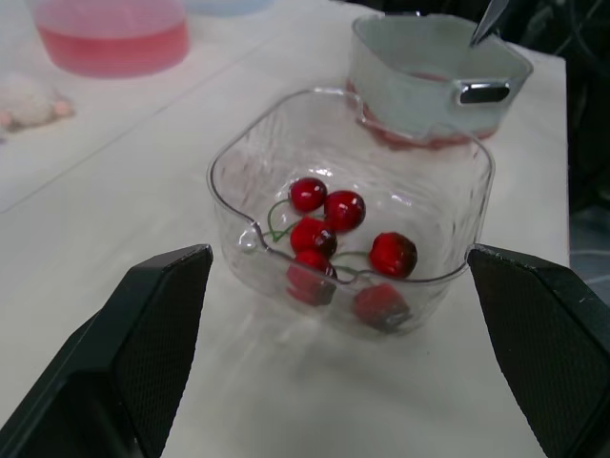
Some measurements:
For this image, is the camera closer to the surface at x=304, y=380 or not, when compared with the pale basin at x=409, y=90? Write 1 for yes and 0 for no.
1

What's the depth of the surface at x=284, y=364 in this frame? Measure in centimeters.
The camera is 21.3 cm from the surface at x=284, y=364.

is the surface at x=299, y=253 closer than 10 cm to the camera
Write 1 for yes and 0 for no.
0

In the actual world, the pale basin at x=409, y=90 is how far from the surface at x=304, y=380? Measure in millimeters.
The distance is about 247 mm.

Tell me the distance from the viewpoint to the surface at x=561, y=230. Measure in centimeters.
The surface at x=561, y=230 sits about 31.4 cm away.

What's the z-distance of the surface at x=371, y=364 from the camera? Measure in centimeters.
Depth: 21.7 cm.

